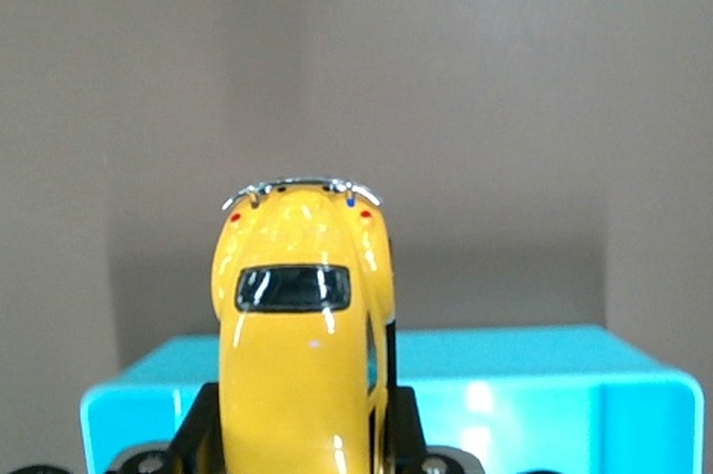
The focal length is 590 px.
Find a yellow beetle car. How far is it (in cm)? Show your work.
Pixel: (301, 268)
Edges: (219, 373), (386, 373)
Apparent span = 386 - 219 = 167 px
Real span ≈ 4.0 cm
Distance = focal length * real span / apparent span = 590 * 4.0 / 167 = 14.1 cm
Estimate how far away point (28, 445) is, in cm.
41.9
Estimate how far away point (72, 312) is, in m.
0.404
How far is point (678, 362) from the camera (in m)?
0.393
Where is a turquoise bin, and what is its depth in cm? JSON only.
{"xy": [567, 400], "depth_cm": 40.1}
